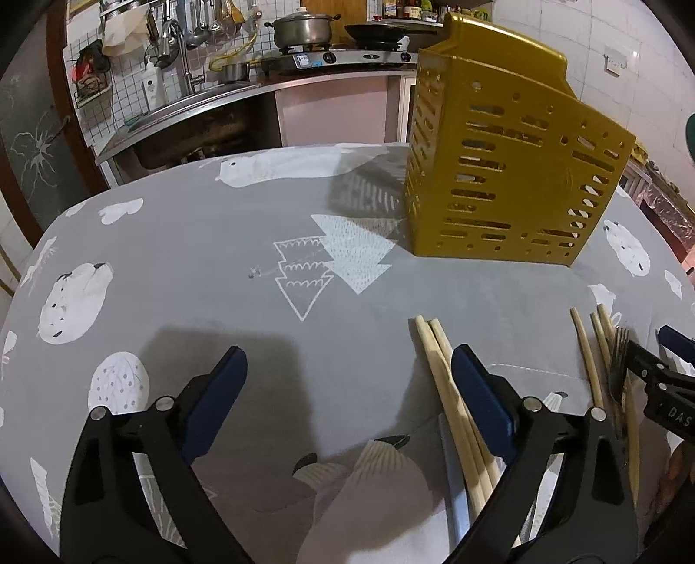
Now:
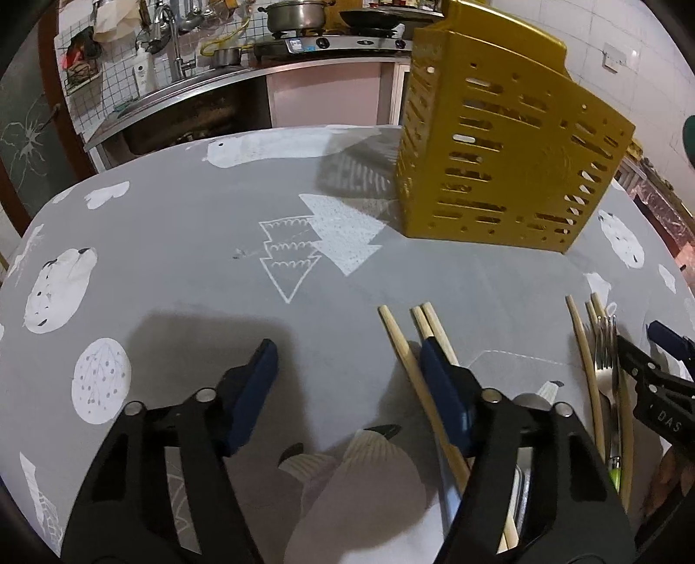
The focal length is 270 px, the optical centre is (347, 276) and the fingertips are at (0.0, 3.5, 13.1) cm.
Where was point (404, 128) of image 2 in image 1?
[411, 148]
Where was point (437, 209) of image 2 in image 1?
[444, 228]
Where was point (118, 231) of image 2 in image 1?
[133, 248]
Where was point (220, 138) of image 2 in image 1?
[231, 157]
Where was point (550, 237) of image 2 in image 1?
[554, 251]
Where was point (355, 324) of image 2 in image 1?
[366, 340]
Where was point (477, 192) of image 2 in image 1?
[482, 211]
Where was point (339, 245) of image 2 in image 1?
[350, 264]
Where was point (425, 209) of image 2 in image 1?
[432, 229]
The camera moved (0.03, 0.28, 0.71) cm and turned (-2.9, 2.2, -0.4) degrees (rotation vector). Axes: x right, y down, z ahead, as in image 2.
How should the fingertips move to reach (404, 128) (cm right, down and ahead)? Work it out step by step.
Match in image 1: (411, 148)
Lens distortion: too large to triangulate
Depth ≈ 17.2 cm
Right of the camera ≈ 4.2 cm
Down from the camera ≈ -10.8 cm
Offset = (right, down, depth) - fingertips = (4.2, -10.8, 17.2) - (0.0, 3.5, 13.1) = (4.2, -14.3, 4.1) cm
If I closed now, would that point be between the fingertips? no
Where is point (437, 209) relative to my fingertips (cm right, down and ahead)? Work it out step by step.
Match in image 1: (444, 228)
Lens distortion: small
Corrected for the turn = (444, 228) rotated by (2.9, -2.2, 0.4) degrees = (434, 215)
Parallax in y = 215 - 209 = 6 px, too small to triangulate
Depth ≈ 15.4 cm
Right of the camera ≈ 5.5 cm
Down from the camera ≈ -4.1 cm
Offset = (right, down, depth) - fingertips = (5.5, -4.1, 15.4) - (0.0, 3.5, 13.1) = (5.5, -7.6, 2.3) cm
If I closed now, would that point be between the fingertips? no
